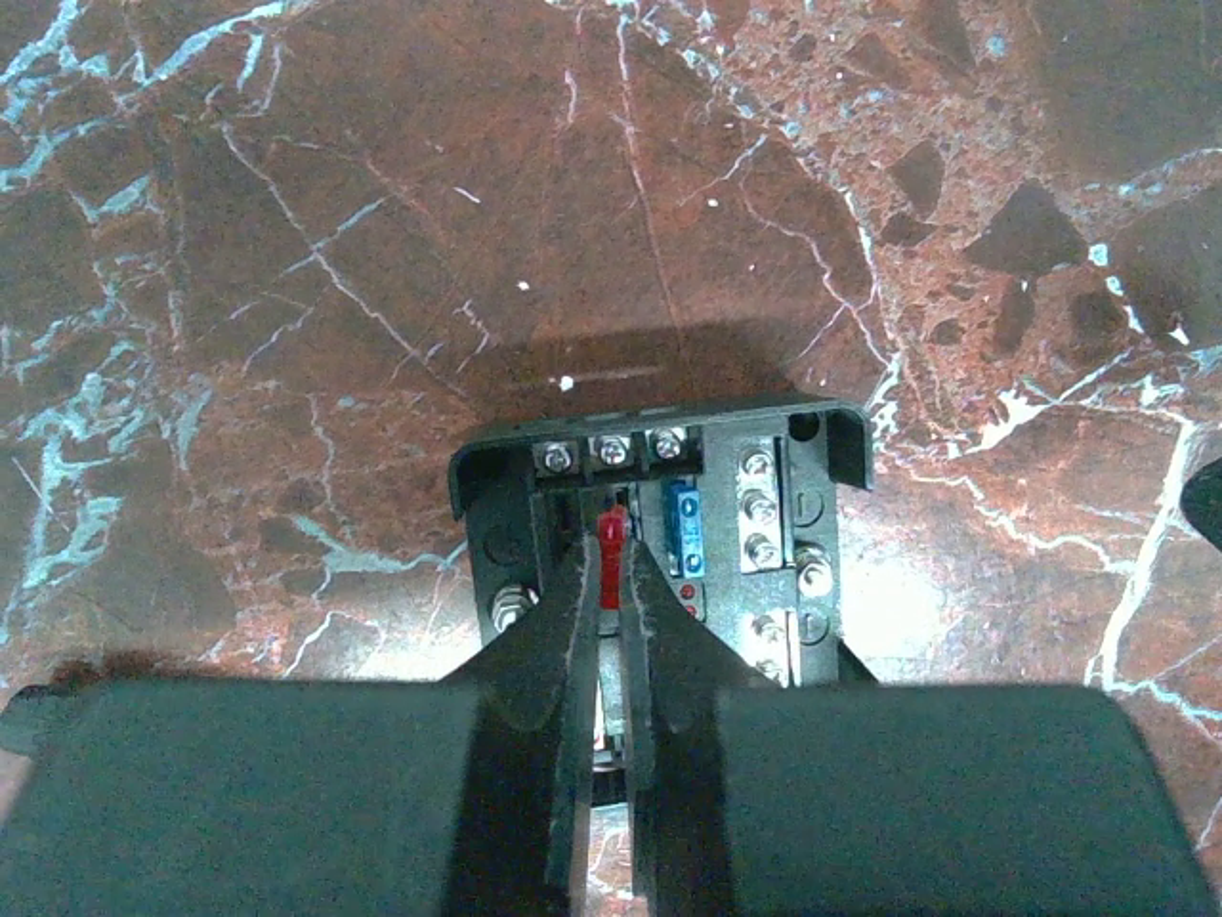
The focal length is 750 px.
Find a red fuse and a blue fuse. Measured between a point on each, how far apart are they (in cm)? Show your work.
Red fuse: pixel (613, 524), depth: about 15.3 cm
Blue fuse: pixel (684, 533), depth: about 15.8 cm
Offset in the image plane: about 1.5 cm
Depth offset = 15.8 - 15.3 = 0.5 cm
Total distance = sqrt(offset in the image plane^2 + depth offset^2) = sqrt(1.5^2 + 0.5^2) = 1.6 cm
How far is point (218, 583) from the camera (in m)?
0.177
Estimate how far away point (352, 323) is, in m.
0.171
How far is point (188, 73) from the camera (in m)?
0.159
